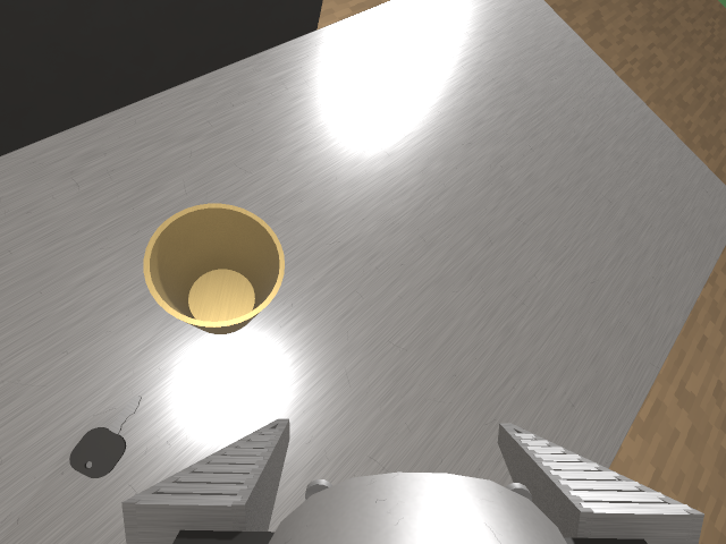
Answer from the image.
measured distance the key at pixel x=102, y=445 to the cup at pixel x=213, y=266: 0.133m
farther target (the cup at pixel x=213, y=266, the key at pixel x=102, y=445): The cup
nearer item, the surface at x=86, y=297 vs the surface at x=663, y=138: The surface at x=86, y=297
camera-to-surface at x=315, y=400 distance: 0.289m
